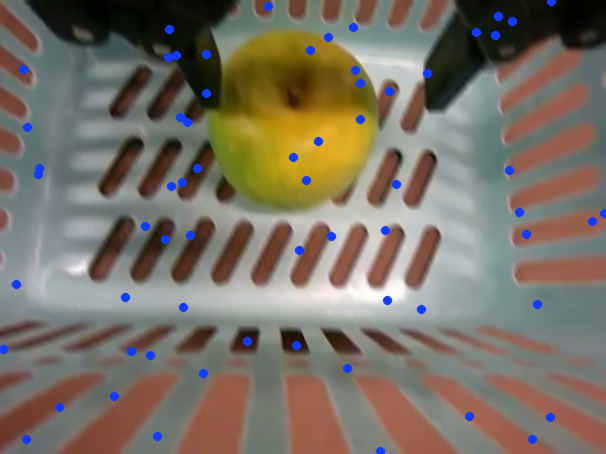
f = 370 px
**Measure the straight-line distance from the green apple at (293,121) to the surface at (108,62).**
14.6 centimeters

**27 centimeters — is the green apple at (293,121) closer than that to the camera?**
yes

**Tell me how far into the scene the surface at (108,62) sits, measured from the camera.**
22.1 centimeters

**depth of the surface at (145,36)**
9.2 centimeters

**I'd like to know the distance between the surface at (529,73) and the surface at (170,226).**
21.1 centimeters

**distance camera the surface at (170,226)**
20.6 centimeters

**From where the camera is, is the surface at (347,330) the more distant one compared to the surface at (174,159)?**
no

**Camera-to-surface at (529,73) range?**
19.2 centimeters

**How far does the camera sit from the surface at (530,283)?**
18.3 centimeters

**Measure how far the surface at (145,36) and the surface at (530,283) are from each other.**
19.5 centimeters

